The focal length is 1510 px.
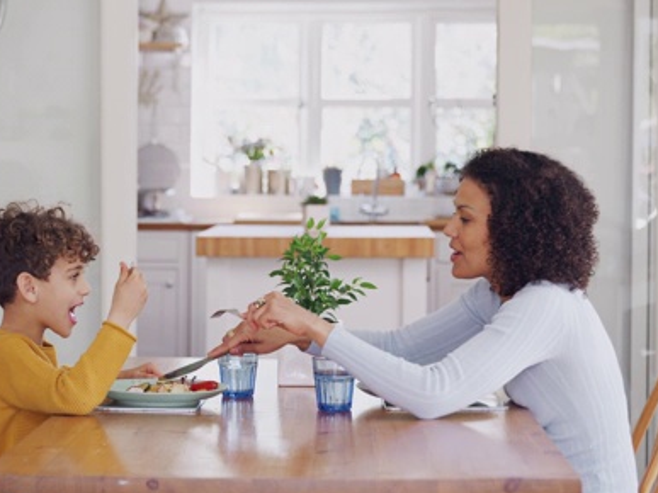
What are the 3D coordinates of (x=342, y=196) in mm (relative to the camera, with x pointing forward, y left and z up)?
(8298, -75, 276)

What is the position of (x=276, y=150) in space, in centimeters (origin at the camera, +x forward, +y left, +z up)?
(848, 30, 54)

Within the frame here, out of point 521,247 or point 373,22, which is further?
point 373,22

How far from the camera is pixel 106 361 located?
235 cm

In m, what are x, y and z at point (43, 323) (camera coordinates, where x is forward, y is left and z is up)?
(2.62, 0.50, -0.13)

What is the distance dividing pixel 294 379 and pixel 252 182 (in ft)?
18.2

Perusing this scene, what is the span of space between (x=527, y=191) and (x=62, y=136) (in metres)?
2.51

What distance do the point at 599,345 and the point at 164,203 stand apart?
594 centimetres

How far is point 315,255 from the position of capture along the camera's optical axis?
258cm

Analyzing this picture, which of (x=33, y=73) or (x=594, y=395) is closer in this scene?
(x=594, y=395)

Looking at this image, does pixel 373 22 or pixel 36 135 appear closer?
pixel 36 135

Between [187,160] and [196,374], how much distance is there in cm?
542

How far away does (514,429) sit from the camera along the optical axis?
7.43 feet

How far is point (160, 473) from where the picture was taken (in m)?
1.90

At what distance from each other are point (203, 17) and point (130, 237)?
12.5 feet

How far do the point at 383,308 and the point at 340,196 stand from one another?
3.47 m

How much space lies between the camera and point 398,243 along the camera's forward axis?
4747 millimetres

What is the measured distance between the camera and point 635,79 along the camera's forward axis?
4710 millimetres

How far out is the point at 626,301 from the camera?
15.6ft

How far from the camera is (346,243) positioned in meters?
4.73

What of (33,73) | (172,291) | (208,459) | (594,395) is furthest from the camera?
(172,291)

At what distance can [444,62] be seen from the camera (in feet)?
27.5

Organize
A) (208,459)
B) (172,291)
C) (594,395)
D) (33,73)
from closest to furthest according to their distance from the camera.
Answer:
(208,459) < (594,395) < (33,73) < (172,291)
